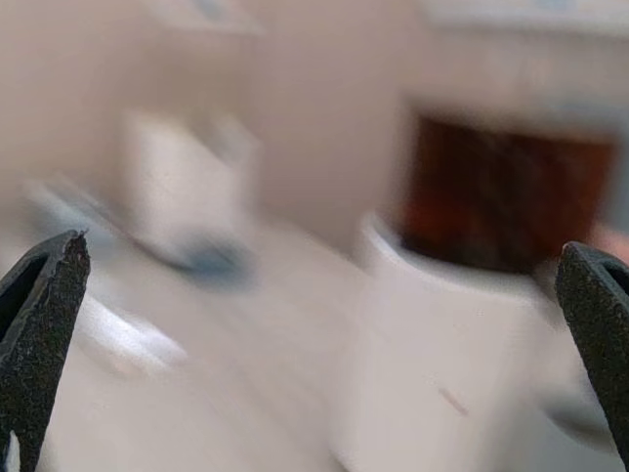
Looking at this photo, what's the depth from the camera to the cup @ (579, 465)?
44.7 cm

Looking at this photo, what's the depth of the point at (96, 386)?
73.7 cm

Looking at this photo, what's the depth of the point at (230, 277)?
113.6 cm

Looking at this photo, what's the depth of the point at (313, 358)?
87.2 cm

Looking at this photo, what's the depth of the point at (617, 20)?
45.3 cm

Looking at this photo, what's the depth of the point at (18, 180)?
121.7 cm

